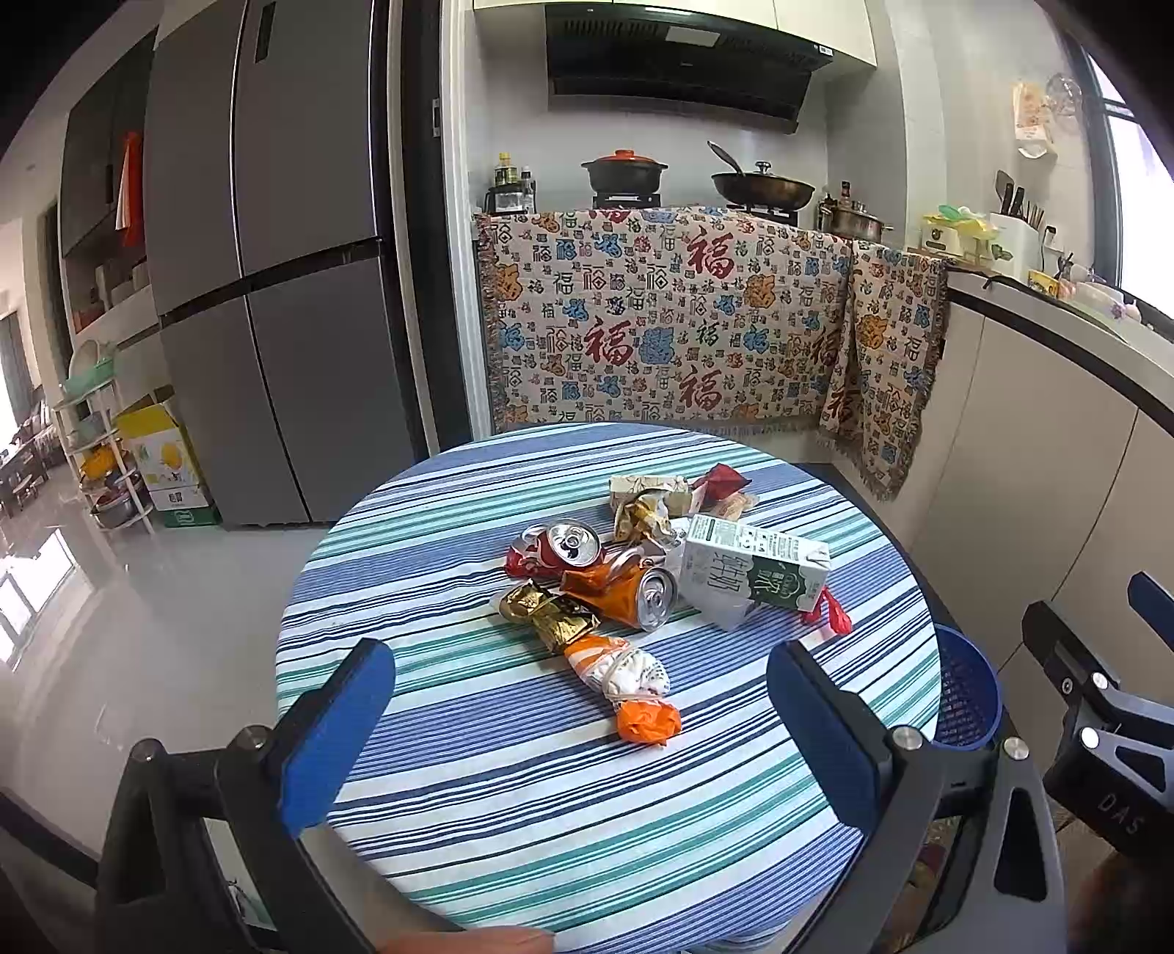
Prompt: Looking at the picture, what's the actual width of the crushed red can at 544,551 in mm? Use a full sentence.
Response: For the crushed red can at 544,551, the width is 48 millimeters.

Prompt: Quick one: the crushed red can at 544,551 or the patterned blanket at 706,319, which is farther out from the camera? Use a full sentence.
Response: Of the patterned blanket and the crushed red can at 544,551, the one farther from the camera is the patterned blanket.

Prompt: In the real world, how long is the crushed red can at 544,551 in mm? Use a full sentence.
Response: The physical length of the crushed red can at 544,551 comes to roughly 91 millimeters.

